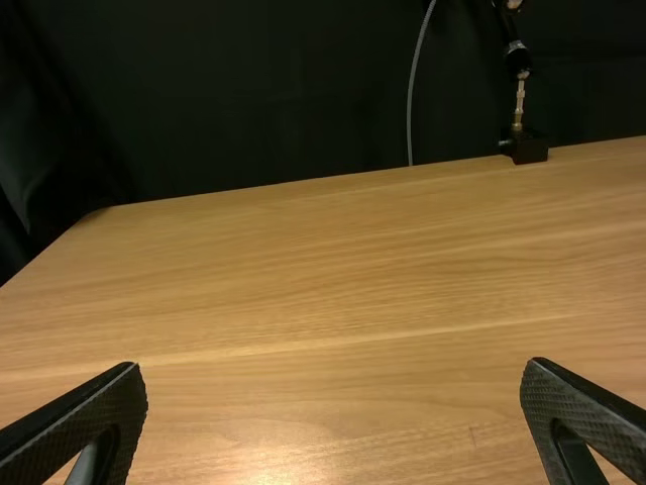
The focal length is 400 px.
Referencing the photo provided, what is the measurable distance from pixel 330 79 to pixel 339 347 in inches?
18.24

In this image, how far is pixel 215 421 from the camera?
262 millimetres

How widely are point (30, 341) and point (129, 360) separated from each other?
0.12m

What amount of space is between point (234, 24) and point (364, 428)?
0.58m

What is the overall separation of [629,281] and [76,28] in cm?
75.4

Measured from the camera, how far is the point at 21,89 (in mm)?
534

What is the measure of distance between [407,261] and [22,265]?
0.60 m

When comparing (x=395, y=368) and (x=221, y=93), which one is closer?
(x=395, y=368)

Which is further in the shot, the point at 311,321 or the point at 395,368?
the point at 311,321

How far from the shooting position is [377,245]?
0.43 m

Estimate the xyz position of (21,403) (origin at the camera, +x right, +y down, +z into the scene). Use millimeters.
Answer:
(-233, 125, 299)

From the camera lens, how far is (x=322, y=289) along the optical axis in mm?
372

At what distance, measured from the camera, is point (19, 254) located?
61.2 cm

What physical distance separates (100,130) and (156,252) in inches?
12.11

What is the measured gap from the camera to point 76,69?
0.60 metres

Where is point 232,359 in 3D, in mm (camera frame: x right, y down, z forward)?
(-74, 93, 310)

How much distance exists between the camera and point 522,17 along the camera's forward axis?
1.864 ft

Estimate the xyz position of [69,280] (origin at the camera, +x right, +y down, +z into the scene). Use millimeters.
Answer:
(-297, 46, 452)

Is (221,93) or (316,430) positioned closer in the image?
(316,430)

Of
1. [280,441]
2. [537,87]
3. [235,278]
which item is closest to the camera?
[280,441]

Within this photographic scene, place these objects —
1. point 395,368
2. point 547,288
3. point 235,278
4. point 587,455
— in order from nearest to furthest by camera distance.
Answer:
point 587,455 < point 395,368 < point 547,288 < point 235,278

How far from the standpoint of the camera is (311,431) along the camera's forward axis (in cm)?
24.6

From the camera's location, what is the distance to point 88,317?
38.4cm
